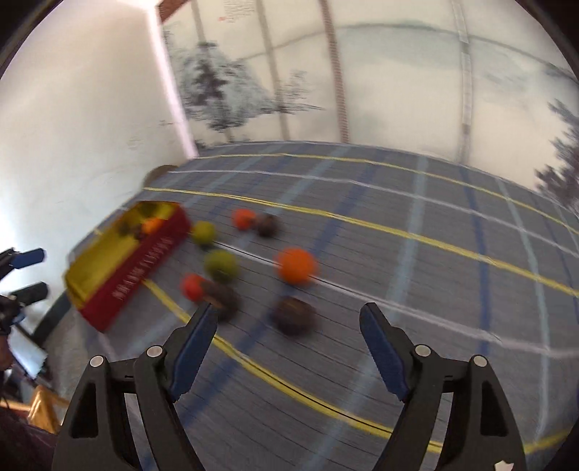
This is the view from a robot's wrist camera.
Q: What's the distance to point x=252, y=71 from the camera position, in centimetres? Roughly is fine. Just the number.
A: 100
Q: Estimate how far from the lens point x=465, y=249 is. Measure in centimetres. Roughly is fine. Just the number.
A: 22
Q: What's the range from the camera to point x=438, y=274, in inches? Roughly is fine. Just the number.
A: 8
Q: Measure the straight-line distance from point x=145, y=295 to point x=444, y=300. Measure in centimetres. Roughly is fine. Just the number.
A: 36
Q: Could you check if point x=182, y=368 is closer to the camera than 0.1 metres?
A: Yes.
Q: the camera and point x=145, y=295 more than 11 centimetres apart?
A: Yes.
